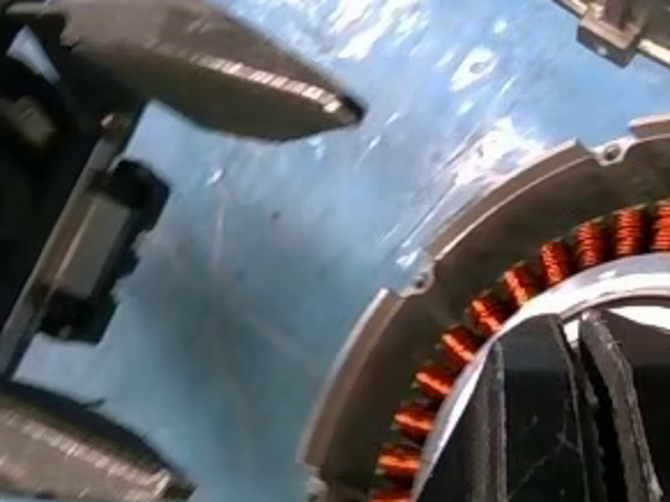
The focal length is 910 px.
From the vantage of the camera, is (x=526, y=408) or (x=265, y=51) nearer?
(x=526, y=408)

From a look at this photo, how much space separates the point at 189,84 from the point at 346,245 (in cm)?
6.6

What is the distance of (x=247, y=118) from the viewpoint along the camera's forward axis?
0.134 m

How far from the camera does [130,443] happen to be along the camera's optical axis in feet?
0.397

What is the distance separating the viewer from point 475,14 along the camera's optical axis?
0.639 feet

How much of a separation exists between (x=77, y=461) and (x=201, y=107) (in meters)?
0.053

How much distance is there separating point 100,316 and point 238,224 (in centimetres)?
6.4

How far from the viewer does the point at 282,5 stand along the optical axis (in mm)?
261

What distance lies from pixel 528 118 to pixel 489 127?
10 mm

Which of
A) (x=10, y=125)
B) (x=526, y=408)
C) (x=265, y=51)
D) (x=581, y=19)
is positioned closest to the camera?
(x=526, y=408)

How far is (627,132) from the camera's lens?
0.141 meters

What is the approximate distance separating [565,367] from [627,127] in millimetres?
79

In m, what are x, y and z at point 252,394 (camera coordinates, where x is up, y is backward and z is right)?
(-0.030, -0.196, -0.017)

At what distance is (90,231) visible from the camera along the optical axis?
0.168 meters

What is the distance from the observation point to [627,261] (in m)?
0.106

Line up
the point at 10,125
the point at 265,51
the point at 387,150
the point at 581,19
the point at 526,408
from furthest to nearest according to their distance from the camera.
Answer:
the point at 387,150
the point at 10,125
the point at 265,51
the point at 581,19
the point at 526,408

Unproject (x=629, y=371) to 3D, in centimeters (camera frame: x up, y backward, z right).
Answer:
(-1.0, -7.3, 2.4)

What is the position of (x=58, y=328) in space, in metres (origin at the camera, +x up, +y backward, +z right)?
(-0.014, -0.171, -0.048)

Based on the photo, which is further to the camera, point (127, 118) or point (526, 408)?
point (127, 118)

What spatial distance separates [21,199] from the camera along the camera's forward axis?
0.540 ft

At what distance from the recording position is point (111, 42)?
14.0 cm
